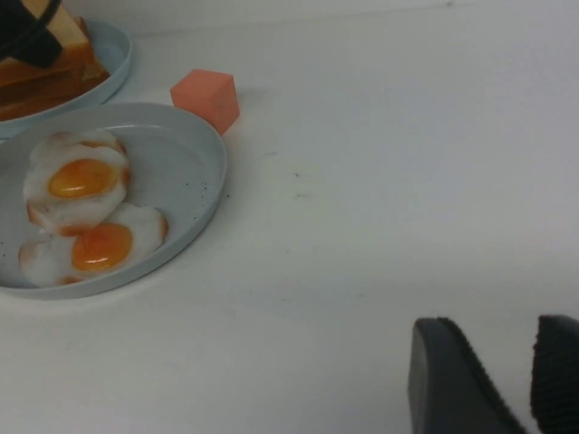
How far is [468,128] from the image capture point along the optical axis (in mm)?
390

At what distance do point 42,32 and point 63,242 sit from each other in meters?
0.17

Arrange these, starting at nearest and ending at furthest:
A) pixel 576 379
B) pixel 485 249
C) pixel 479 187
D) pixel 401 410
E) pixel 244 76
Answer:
pixel 576 379, pixel 401 410, pixel 485 249, pixel 479 187, pixel 244 76

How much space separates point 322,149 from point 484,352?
0.604 ft

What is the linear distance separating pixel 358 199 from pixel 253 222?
0.225ft

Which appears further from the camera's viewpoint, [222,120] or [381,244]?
[222,120]

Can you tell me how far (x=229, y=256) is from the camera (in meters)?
0.33

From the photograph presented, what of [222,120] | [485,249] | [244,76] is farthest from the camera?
[244,76]

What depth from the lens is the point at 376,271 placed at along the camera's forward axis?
0.31 metres

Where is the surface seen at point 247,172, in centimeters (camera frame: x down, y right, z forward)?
(-3.1, -2.9, 38.2)

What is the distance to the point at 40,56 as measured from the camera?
42.4cm

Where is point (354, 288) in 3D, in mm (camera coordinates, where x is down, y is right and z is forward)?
(39, 35, 299)

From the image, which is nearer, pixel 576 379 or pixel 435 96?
pixel 576 379

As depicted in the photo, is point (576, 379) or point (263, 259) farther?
point (263, 259)

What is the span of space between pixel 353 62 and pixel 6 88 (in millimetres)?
289

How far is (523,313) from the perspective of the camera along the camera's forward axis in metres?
0.28

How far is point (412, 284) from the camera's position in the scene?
0.974 ft

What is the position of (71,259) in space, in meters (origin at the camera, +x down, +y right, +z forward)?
(0.025, -0.130, 0.323)

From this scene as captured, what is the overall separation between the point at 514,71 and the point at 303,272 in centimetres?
25.4

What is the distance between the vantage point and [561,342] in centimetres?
10.2

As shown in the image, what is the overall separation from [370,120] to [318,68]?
0.301 feet

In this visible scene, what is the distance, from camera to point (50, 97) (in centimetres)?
46.4

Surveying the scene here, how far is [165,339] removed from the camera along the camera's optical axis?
288 millimetres
